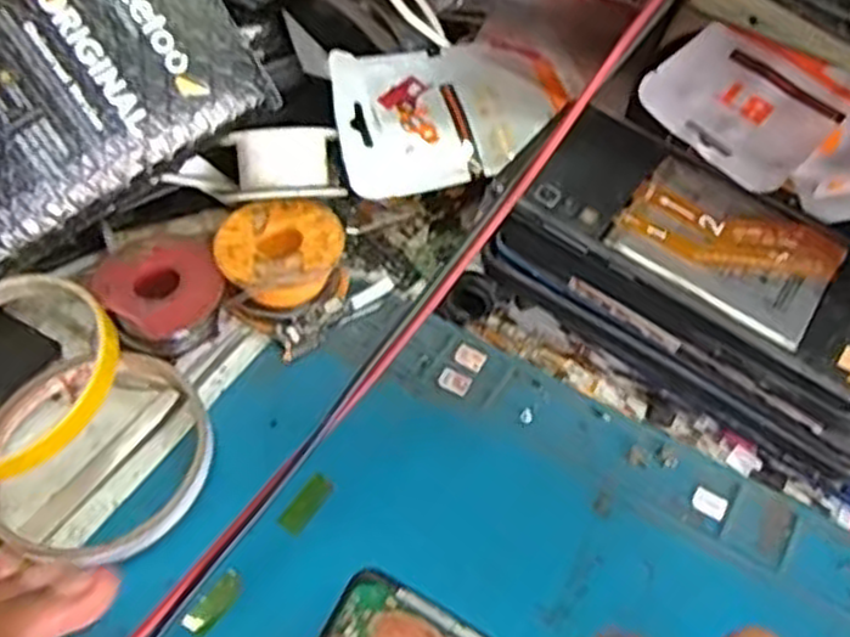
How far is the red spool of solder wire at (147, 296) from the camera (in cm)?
37.2
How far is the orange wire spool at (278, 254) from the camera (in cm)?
38.4
